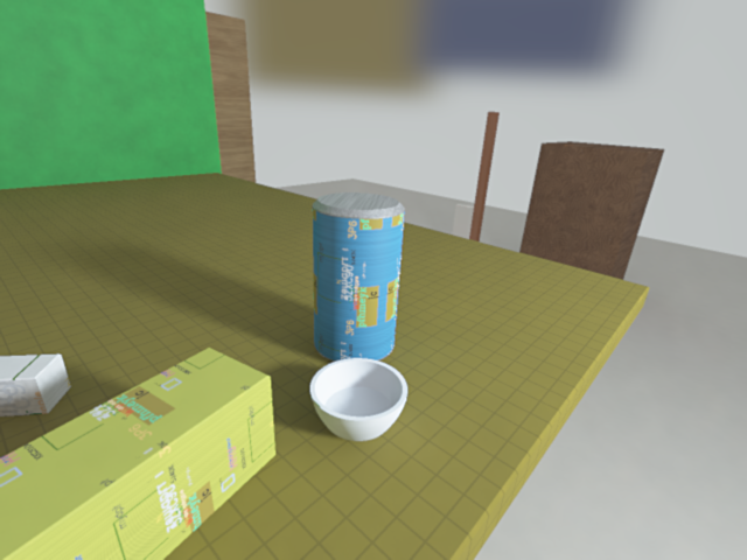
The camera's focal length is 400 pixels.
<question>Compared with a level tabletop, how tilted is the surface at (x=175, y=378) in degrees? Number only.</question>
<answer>0</answer>
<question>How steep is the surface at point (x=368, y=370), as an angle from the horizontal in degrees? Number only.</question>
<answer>76</answer>
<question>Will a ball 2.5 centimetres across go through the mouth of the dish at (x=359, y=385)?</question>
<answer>yes</answer>
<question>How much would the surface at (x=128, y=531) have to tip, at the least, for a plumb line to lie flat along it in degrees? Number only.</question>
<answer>0</answer>
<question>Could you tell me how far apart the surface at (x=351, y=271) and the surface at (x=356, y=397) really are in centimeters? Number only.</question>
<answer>8.4</answer>
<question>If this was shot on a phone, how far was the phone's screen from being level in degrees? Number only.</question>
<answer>67</answer>
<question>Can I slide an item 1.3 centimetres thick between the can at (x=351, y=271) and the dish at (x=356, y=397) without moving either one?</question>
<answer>yes</answer>
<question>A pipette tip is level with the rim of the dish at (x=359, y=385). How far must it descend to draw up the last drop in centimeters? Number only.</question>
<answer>1.8</answer>
